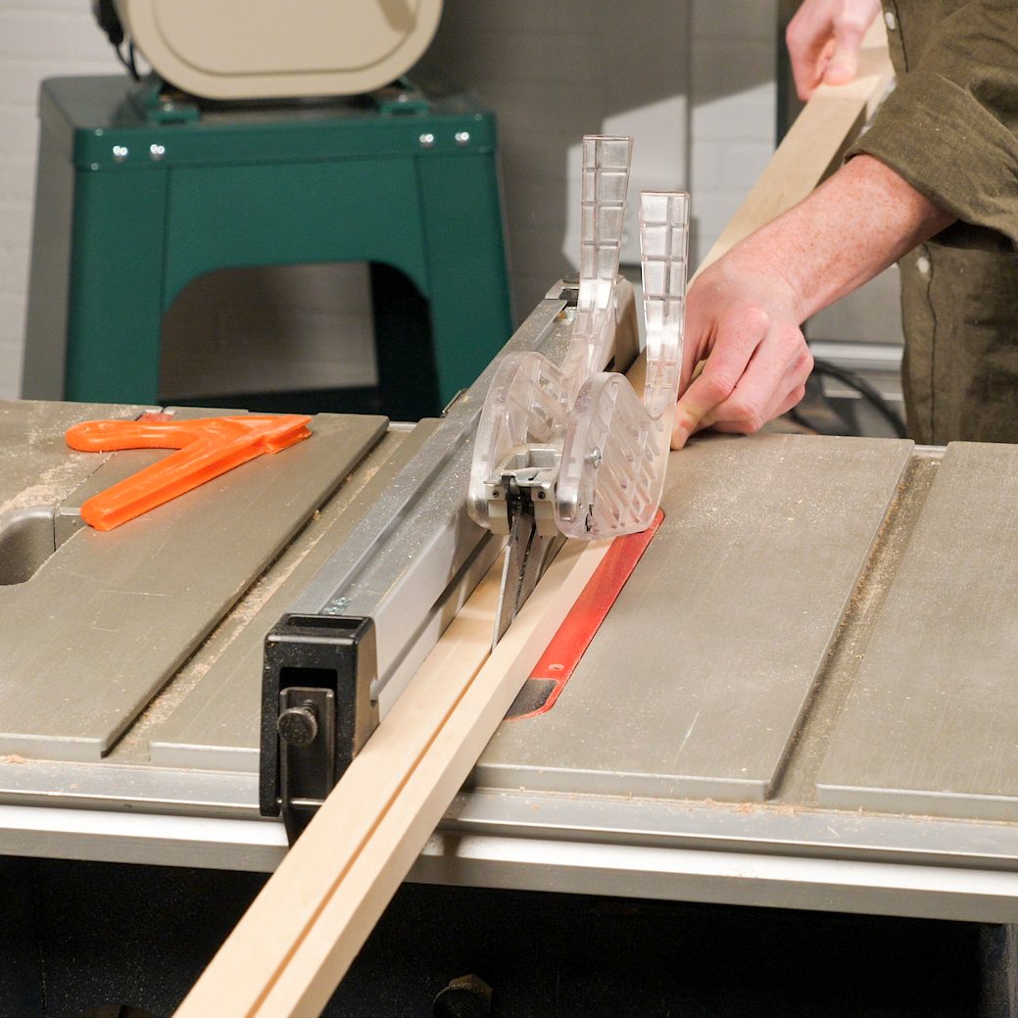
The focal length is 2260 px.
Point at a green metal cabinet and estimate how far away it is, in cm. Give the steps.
Pixel: (263, 216)
Edge pixels: (34, 232), (499, 228)
Size in the image = sqrt((499 - 34)**2 + (232 - 228)**2) = 465 px
True size ~ 53.6 cm
Depth = focal length * true size / size in the image = 2260 * 53.6 / 465 = 260.5 cm
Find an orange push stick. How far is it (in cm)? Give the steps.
Pixel: (184, 464)
Edge pixels: (82, 505), (309, 419)
Size in the image = sqrt((309 - 82)**2 + (505 - 419)**2) = 243 px
True size ~ 17.9 cm
Depth = focal length * true size / size in the image = 2260 * 17.9 / 243 = 166.5 cm
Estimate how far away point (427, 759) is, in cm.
130.0
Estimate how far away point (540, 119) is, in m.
3.246
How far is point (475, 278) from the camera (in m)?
2.656
